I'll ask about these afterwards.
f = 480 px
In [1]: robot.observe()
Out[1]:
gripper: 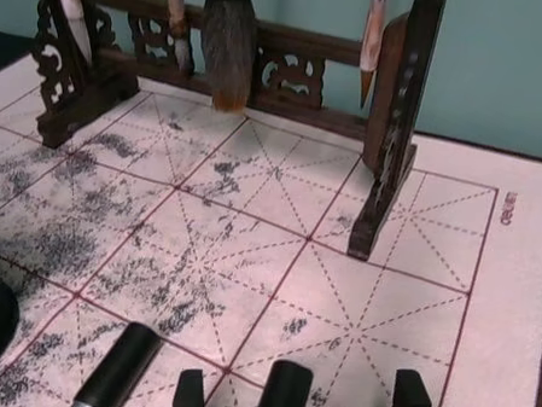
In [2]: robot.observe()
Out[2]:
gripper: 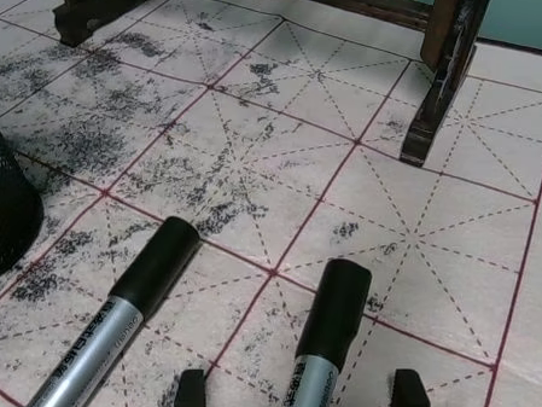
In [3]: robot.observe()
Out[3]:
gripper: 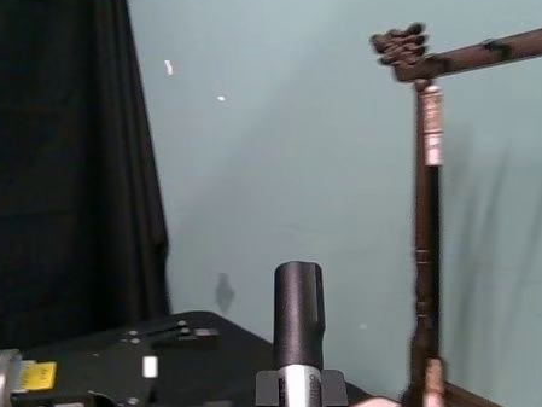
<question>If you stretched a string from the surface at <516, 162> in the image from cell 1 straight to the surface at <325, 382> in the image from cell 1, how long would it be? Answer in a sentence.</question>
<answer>The direct distance between the surface at <516, 162> in the image from cell 1 and the surface at <325, 382> in the image from cell 1 works out to 22.8 cm.</answer>
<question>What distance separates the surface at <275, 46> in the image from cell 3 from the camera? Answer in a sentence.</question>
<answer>The camera sees the surface at <275, 46> in the image from cell 3 at a depth of 64.0 cm.</answer>
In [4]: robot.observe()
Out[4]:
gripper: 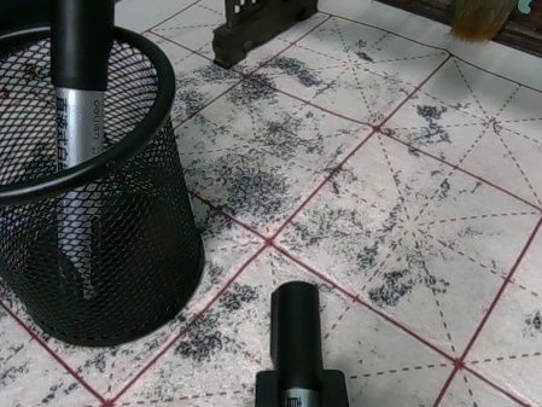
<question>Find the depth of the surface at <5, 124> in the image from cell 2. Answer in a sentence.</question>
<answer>The depth at the surface at <5, 124> in the image from cell 2 is 28.9 cm.</answer>
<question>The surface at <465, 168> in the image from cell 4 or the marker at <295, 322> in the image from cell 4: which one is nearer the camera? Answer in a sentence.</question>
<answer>The surface at <465, 168> in the image from cell 4 and the marker at <295, 322> in the image from cell 4 differ in depth, and the closer of them is the marker at <295, 322> in the image from cell 4.</answer>
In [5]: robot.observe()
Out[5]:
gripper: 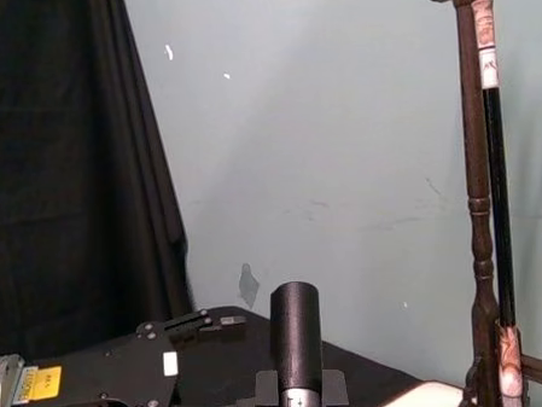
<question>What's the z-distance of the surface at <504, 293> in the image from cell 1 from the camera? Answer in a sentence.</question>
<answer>The estimated depth of the surface at <504, 293> in the image from cell 1 from the camera is 26.3 cm.</answer>
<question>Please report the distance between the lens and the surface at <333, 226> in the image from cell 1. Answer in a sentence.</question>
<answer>The surface at <333, 226> in the image from cell 1 appears at a camera distance of 30.8 cm.</answer>
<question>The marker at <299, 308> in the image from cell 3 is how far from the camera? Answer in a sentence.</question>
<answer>The marker at <299, 308> in the image from cell 3 lies at roughly 16.8 cm from the camera.</answer>
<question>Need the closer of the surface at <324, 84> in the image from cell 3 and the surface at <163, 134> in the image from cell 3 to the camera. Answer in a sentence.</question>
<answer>Comparing the surface at <324, 84> in the image from cell 3 and the surface at <163, 134> in the image from cell 3, the smaller distance from the camera belongs to the surface at <324, 84> in the image from cell 3.</answer>
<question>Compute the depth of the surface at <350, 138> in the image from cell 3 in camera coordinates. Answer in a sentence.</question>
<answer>The distance between the lens and the surface at <350, 138> in the image from cell 3 is 55.0 cm.</answer>
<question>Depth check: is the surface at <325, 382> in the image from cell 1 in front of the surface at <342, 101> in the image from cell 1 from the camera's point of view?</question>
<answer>Yes</answer>
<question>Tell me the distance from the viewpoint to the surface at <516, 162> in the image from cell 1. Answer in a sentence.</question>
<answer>The distance between the lens and the surface at <516, 162> in the image from cell 1 is 34.9 cm.</answer>
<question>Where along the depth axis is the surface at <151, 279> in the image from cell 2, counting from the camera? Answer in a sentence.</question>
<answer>The camera sees the surface at <151, 279> in the image from cell 2 at a depth of 20.0 cm.</answer>
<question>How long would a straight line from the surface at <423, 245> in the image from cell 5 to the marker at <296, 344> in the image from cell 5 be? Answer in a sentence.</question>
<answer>Taking depth into account, the surface at <423, 245> in the image from cell 5 and the marker at <296, 344> in the image from cell 5 are 33.8 cm apart.</answer>
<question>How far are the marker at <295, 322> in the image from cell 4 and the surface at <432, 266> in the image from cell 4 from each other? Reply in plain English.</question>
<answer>Straight-line distance, the marker at <295, 322> in the image from cell 4 to the surface at <432, 266> in the image from cell 4: 8.6 cm.</answer>
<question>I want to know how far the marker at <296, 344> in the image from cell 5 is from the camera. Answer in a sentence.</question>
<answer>Along the camera's viewing axis, the marker at <296, 344> in the image from cell 5 is 16.3 cm out.</answer>
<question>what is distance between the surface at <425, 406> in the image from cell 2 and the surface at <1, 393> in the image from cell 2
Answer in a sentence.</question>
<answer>As the crow flies, the surface at <425, 406> in the image from cell 2 to the surface at <1, 393> in the image from cell 2 is 15.8 cm.</answer>
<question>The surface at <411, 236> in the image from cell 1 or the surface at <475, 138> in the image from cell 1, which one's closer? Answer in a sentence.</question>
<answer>For the surface at <475, 138> in the image from cell 1 versus the surface at <411, 236> in the image from cell 1, closer to the camera is the surface at <411, 236> in the image from cell 1.</answer>
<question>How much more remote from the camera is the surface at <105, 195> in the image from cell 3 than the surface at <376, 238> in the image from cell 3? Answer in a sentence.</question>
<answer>The camera's distance to the surface at <105, 195> in the image from cell 3 is greater than its distance to the surface at <376, 238> in the image from cell 3 by 42.3 cm.</answer>
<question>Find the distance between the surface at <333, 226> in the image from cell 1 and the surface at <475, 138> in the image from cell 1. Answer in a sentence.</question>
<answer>A straight line from the surface at <333, 226> in the image from cell 1 to the surface at <475, 138> in the image from cell 1 would be 15.1 cm long.</answer>
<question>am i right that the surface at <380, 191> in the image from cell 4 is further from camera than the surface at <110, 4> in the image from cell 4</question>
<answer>Yes</answer>
